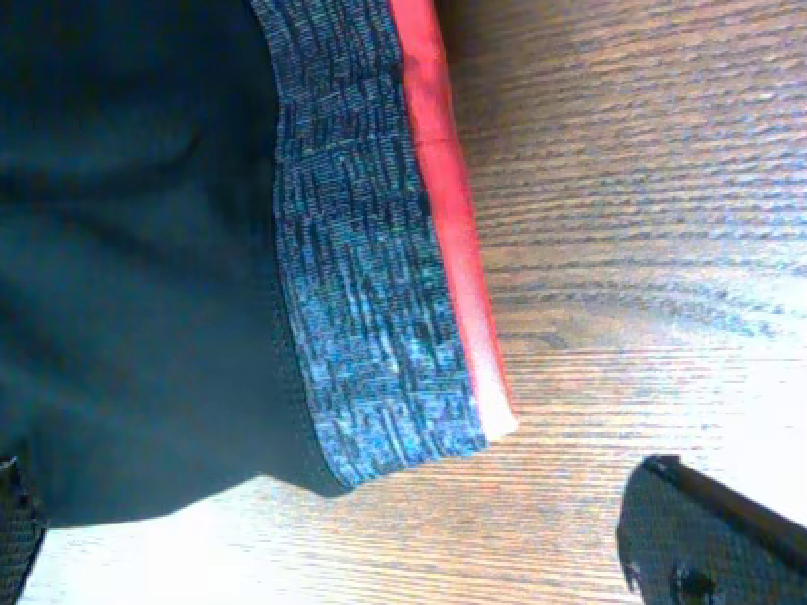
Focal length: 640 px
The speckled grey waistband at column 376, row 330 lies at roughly 14 centimeters from the camera.
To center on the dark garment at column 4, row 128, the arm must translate left.
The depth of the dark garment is 19 centimeters.
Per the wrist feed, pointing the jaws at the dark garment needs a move up.
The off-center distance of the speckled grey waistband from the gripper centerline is 1 centimeter to the right.
